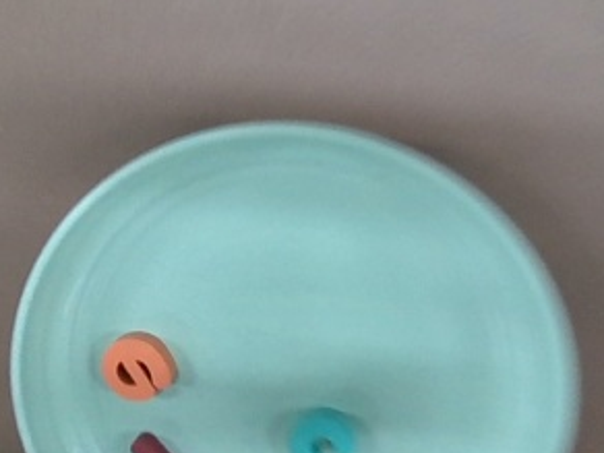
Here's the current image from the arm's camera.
How far does the camera sit from the spot at pixel 567,13, in centimeters? Estimated at 26.6 cm.
How far is the spot at pixel 321,363 located from the spot at pixel 567,13, in centimeters? Straight line: 14.6 cm.
How far apart are the spot at pixel 454,230 and the spot at pixel 162,137 in real space, point to point, in centimeters? Just about 10.6 cm.
What depth would a depth sensor at the camera report for the spot at pixel 313,69, in centimeters? It's roughly 27.6 cm from the lens.
Give me the range from the camera to the spot at pixel 321,363. Report lengths in centimeters. 29.5 cm or so.
For this image, determine the depth of the spot at pixel 170,224. Report lengths in centimeters. Roughly 28.1 cm.
I want to know how far the spot at pixel 565,141 is from the camera. Report lengths in centimeters. The depth is 27.5 cm.
